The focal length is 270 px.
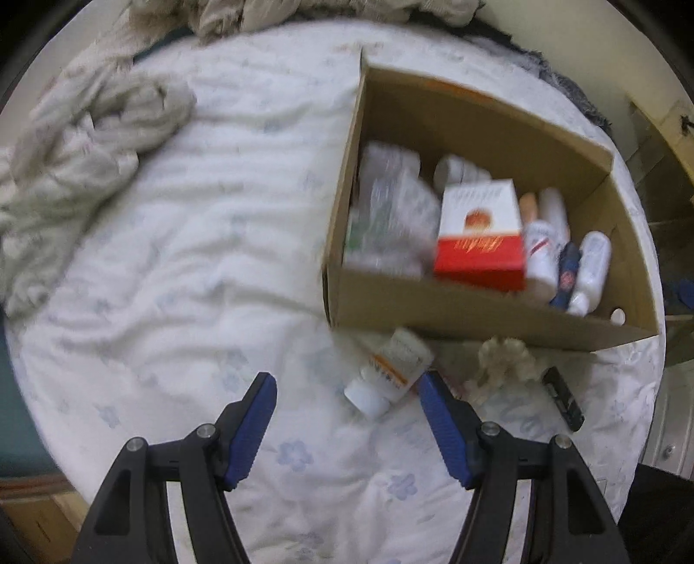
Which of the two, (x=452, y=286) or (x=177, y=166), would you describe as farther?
(x=177, y=166)

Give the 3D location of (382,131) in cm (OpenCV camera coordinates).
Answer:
(3.1, -15.9, 20.6)

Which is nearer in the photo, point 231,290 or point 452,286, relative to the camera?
point 452,286

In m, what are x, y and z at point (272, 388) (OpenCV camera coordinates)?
(-0.033, 0.037, 0.111)

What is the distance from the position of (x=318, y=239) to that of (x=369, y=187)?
2.64 inches

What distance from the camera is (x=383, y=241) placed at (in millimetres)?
153

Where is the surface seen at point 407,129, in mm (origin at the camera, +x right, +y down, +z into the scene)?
(53, -159, 201)

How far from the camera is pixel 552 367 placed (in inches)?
7.45

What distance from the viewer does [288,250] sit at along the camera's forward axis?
20.7cm

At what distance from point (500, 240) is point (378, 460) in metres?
0.17

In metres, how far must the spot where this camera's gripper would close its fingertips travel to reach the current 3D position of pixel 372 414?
0.05

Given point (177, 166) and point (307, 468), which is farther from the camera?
point (177, 166)

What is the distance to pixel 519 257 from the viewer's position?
0.14 meters

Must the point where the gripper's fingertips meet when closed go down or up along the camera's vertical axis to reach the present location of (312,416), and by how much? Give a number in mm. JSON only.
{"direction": "down", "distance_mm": 40}

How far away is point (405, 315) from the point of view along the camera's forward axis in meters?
0.15

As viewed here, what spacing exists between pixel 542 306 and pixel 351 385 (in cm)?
12.1

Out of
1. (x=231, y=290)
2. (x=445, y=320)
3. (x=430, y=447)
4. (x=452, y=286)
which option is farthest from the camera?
(x=231, y=290)

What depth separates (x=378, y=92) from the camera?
0.553 ft

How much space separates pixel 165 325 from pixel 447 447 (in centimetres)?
20.6

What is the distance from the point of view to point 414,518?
0.15m

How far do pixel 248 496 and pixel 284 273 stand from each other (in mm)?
170

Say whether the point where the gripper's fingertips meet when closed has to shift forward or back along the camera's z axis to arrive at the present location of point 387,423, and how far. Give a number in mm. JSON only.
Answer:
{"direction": "forward", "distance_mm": 41}

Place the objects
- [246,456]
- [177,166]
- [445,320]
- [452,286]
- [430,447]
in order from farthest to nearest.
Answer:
[177,166] → [430,447] → [445,320] → [452,286] → [246,456]

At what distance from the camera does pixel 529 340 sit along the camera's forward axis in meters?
0.17

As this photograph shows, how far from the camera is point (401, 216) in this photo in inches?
6.24

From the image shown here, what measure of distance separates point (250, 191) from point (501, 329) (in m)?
0.24

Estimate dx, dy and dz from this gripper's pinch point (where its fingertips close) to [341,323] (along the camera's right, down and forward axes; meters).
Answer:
(-0.005, -0.022, 0.054)
